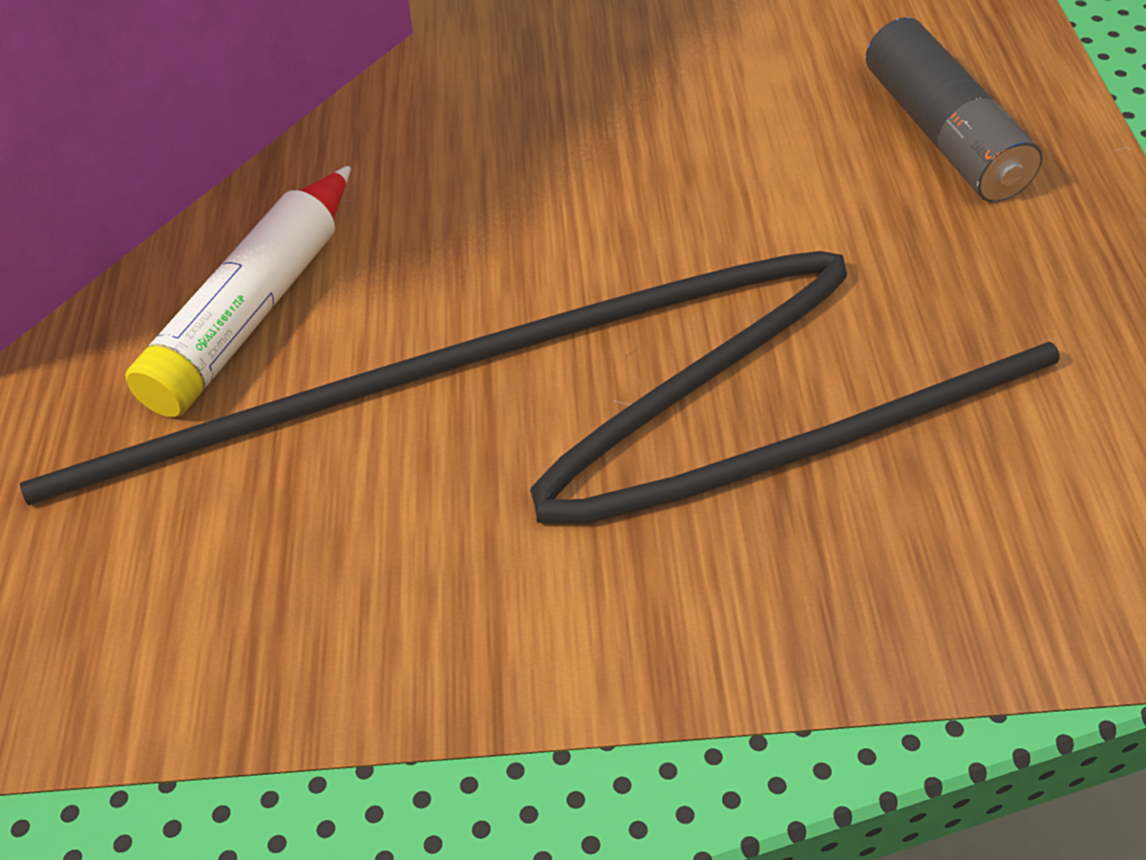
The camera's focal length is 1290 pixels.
distance from the point at <129, 412> to the battery at <953, 110> - 0.250 metres
distance from the point at <758, 88> to the point at <689, 277> - 0.099 metres
distance from the point at <252, 133> to the marker at <236, 298> - 0.085 metres
distance from the point at <134, 39> to the point at <186, 148> - 0.040 metres
camera range to the marker at <236, 298> - 0.346 metres
the point at <252, 133> observed depth - 0.408 metres
depth of the battery at <953, 110> - 0.382 metres
